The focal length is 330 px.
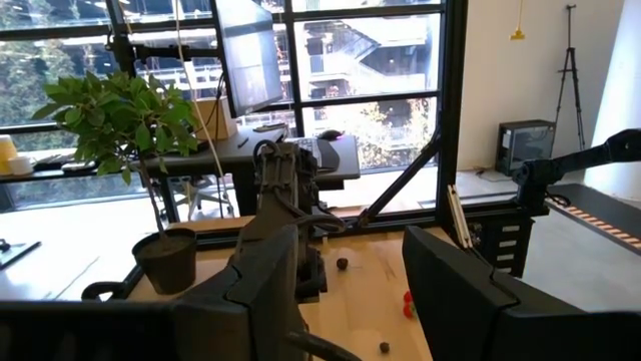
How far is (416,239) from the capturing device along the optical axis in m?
0.093

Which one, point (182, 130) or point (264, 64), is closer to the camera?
point (182, 130)

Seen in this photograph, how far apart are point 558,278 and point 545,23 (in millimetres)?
2463

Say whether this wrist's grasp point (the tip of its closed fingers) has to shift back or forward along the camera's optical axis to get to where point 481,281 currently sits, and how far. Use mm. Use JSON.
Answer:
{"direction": "back", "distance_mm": 42}

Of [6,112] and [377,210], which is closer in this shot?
[377,210]

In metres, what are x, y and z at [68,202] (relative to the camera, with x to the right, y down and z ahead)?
(-2.655, 0.191, 3.343)

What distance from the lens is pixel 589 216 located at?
95.56 inches

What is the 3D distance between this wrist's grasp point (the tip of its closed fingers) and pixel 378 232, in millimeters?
738

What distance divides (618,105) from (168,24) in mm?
3976

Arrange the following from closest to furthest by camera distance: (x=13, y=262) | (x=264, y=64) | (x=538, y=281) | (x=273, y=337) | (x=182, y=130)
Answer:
(x=273, y=337) < (x=182, y=130) < (x=264, y=64) < (x=538, y=281) < (x=13, y=262)

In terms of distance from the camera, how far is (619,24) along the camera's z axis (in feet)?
9.784

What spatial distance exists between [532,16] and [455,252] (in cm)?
380.4

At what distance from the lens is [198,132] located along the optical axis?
4.001 ft

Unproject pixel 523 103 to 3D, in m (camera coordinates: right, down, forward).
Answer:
(2.025, -0.809, 3.255)

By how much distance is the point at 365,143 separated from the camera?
11.505 ft

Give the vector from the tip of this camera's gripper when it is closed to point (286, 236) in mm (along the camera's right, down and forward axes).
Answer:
(-21, -4, -14)

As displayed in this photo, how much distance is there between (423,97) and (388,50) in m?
0.612

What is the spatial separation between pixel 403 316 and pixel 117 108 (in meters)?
0.574

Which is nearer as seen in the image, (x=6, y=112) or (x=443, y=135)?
(x=443, y=135)

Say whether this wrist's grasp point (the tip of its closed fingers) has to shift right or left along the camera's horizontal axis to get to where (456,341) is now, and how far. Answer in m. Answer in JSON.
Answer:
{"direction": "right", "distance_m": 0.020}

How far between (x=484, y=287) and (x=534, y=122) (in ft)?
12.665

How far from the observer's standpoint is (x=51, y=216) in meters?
3.210

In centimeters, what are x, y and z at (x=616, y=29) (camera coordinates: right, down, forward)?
(276.7, -145.3, 303.6)

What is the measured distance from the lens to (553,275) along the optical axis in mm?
1872

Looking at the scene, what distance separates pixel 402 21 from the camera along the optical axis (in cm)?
322.0

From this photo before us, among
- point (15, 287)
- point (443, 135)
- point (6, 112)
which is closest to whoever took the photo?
point (443, 135)

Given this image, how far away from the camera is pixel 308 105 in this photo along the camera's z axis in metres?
3.360
